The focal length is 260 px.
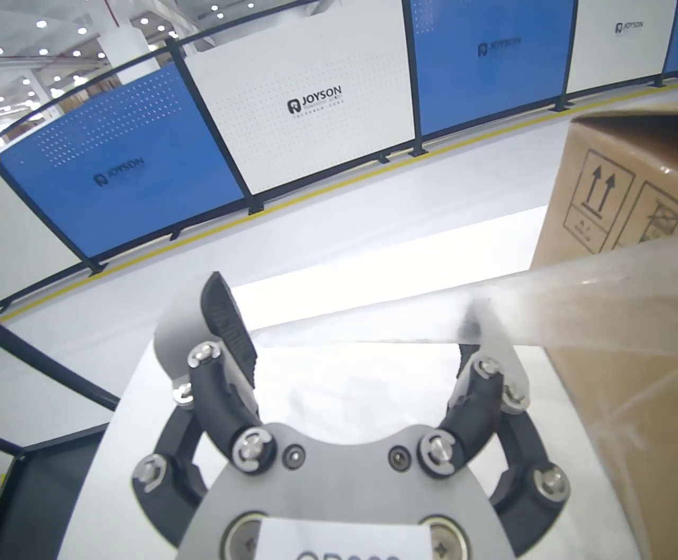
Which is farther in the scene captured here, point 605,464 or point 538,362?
point 538,362

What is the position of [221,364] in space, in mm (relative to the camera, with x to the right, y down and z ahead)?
(-39, 26, 78)

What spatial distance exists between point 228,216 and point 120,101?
966 mm

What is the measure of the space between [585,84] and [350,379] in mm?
3357

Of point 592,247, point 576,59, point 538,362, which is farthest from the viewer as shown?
point 576,59

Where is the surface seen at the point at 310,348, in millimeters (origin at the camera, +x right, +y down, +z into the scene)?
(-37, 71, 261)

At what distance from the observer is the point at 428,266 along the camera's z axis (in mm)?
305

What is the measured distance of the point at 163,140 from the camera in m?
1.603

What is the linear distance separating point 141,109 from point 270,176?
88.3cm

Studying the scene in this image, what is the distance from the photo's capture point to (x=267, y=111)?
68.72 inches

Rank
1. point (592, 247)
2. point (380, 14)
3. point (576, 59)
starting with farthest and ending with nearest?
point (576, 59) > point (380, 14) > point (592, 247)

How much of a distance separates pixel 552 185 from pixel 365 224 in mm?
1034

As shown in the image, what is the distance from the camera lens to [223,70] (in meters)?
1.542

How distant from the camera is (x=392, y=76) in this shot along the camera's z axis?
5.827 feet

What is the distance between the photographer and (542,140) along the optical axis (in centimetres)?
174.9

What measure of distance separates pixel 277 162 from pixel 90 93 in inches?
46.78

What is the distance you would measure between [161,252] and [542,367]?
2.392 m

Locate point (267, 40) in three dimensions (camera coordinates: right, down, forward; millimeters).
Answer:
(-500, -1506, 1502)

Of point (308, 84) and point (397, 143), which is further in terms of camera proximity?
point (397, 143)

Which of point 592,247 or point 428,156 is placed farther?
point 428,156

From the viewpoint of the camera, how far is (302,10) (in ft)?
4.765

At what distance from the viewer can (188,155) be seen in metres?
1.701

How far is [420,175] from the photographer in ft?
5.889
